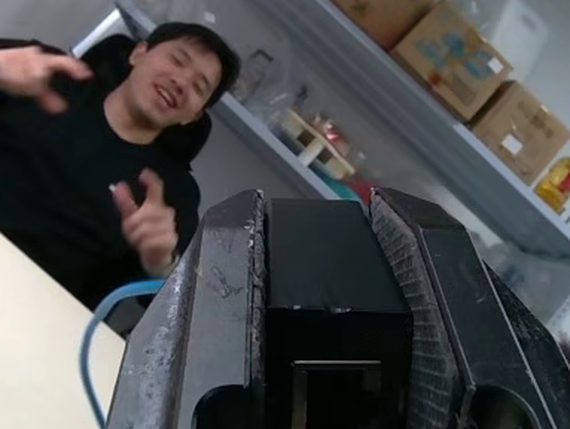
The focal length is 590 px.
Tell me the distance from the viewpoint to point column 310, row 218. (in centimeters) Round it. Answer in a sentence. The z-distance from the camera to point column 310, row 218 is 9 cm.
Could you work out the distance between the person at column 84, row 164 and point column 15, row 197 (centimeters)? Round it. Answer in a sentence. The person at column 84, row 164 and point column 15, row 197 are 13 cm apart.
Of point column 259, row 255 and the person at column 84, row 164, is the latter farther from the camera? Yes
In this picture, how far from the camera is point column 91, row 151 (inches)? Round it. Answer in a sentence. Seen from the camera, point column 91, row 151 lies at a depth of 39 in.
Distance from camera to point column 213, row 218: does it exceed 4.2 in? No
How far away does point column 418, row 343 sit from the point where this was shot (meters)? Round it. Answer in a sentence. Point column 418, row 343 lies at roughly 0.07 m from the camera.
